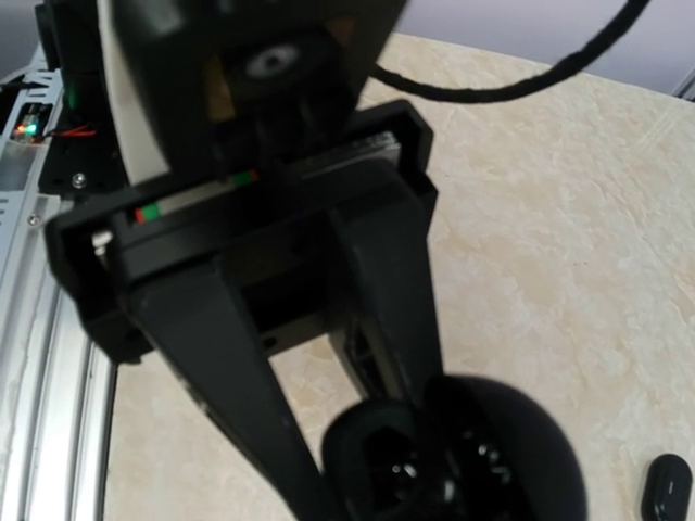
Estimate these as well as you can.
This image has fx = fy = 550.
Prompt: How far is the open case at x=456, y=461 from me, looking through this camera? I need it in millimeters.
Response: 97

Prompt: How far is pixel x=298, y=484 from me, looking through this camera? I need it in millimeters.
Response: 104

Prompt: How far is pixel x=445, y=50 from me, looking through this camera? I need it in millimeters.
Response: 615

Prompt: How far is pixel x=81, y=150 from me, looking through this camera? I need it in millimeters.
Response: 425

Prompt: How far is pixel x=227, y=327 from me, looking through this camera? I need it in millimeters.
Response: 108

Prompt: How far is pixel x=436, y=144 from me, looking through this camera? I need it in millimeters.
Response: 528

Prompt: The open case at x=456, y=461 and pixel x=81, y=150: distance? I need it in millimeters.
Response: 423

